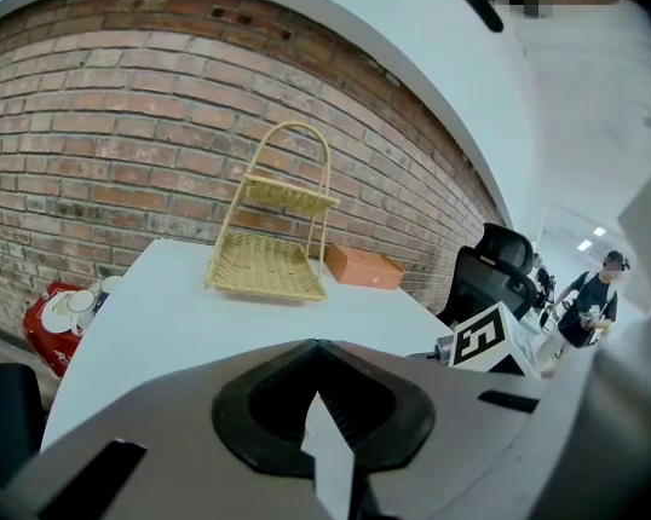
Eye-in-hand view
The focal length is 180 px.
<question>From the viewpoint of this shot, is pixel (316, 234) under 50 in away?</question>
<answer>yes</answer>
<question>What's the depth of the two-tier wicker basket located at (270, 242) in this frame? (in inches) Round it. Number only.</question>
<answer>20</answer>
<question>Compare the depth of the orange box located at (363, 269) and pixel (230, 121). Which is farther?</question>
<answer>orange box located at (363, 269)</answer>
<question>Which has the lower depth value, pixel (428, 194) or pixel (304, 163)?</question>
<answer>pixel (304, 163)</answer>
<question>So how far away from us is pixel (376, 91) in this picture? (in inches) Round it. Number only.</question>
<answer>18</answer>
<question>what depth is pixel (428, 329) at
(in inches) Round it. Number only.</question>
<answer>18</answer>
<question>So how far away from us is pixel (251, 256) in this picture? (in inches) Round it. Number only.</question>
<answer>17</answer>
